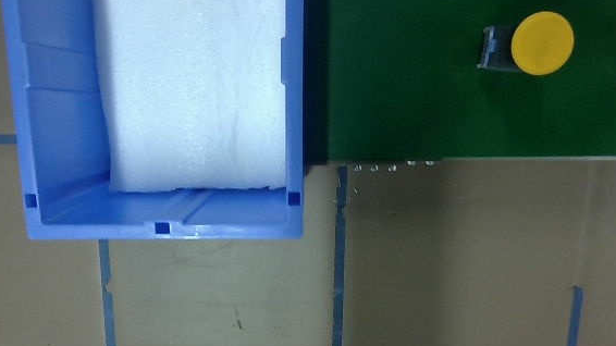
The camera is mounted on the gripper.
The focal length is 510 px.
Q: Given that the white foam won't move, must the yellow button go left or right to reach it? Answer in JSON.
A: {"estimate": "left"}
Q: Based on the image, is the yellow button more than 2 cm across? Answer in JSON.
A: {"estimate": true}
